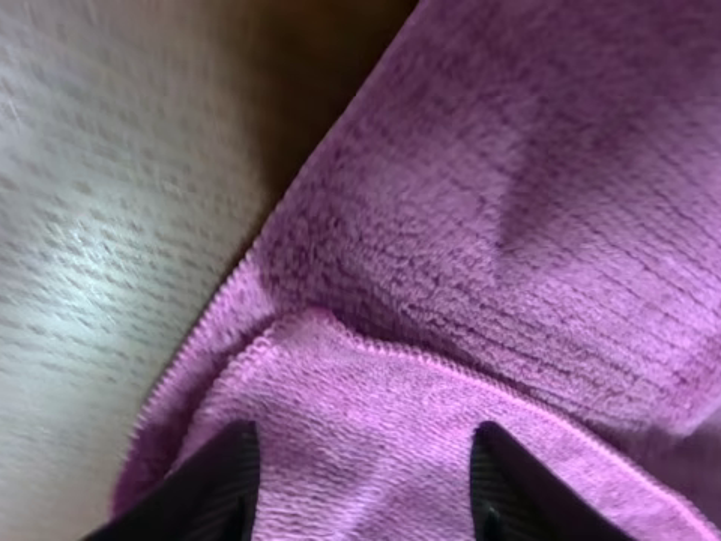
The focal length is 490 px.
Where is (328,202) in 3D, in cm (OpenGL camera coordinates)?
(-0.7, 1.4, -10.1)

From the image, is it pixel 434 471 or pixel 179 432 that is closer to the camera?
pixel 179 432

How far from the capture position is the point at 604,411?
6.11 inches

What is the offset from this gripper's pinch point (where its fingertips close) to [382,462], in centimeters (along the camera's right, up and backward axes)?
(0.8, -2.3, -4.9)

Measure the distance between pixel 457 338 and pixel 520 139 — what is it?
0.05 metres

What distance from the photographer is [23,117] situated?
8.2cm

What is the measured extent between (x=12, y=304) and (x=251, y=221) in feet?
0.17

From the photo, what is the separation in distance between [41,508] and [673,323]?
0.636 ft

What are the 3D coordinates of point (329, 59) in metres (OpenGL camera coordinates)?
(-0.005, 0.038, -0.087)

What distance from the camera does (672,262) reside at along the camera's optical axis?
12.9 cm

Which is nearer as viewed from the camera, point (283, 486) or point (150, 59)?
point (150, 59)

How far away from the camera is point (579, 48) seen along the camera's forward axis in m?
0.09

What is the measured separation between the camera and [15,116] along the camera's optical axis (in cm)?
8.1

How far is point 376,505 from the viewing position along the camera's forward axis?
5.98 inches

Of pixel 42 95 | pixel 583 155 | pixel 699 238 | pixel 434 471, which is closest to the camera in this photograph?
pixel 42 95

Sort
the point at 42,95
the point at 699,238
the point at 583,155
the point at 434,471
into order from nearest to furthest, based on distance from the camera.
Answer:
the point at 42,95, the point at 583,155, the point at 699,238, the point at 434,471

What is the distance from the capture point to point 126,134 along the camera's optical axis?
0.09 metres

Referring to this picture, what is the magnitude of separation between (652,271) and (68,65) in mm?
140

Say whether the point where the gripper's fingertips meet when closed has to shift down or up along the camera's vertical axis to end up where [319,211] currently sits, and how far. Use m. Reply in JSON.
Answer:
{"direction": "up", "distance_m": 0.046}

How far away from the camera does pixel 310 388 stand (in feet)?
0.41

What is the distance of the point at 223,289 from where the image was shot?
10.8 cm

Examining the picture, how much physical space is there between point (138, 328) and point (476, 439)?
0.08 m

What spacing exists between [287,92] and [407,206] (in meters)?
0.03

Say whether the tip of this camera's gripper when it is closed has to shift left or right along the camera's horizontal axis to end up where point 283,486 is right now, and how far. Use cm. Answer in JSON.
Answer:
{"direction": "left", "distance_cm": 2.1}

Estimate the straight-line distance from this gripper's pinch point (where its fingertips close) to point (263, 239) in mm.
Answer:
45

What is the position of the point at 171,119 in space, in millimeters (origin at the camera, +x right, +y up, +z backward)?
(-34, 27, -87)
